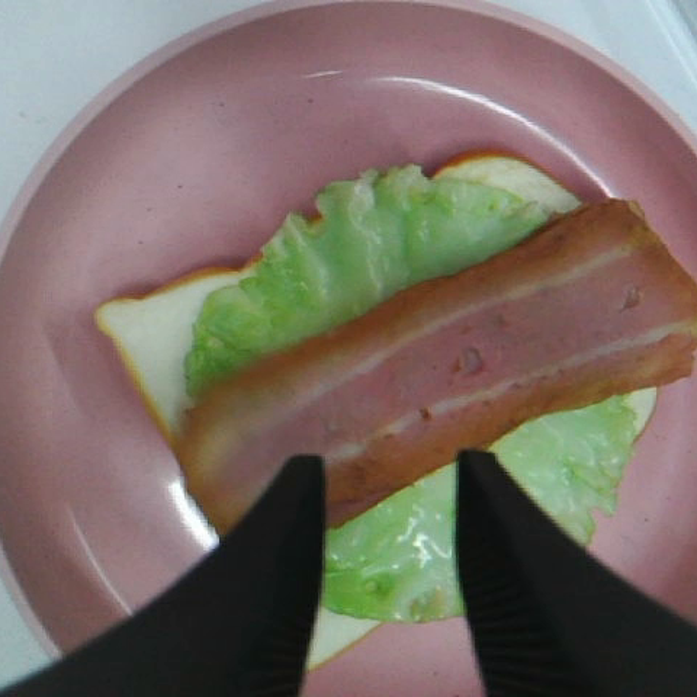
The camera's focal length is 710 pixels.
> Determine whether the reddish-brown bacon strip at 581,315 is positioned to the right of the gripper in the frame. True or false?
true
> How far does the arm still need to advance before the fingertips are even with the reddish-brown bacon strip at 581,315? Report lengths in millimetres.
Looks like 67 millimetres.
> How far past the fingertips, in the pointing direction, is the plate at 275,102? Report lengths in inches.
About 4.0 inches.
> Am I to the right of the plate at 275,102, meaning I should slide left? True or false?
true
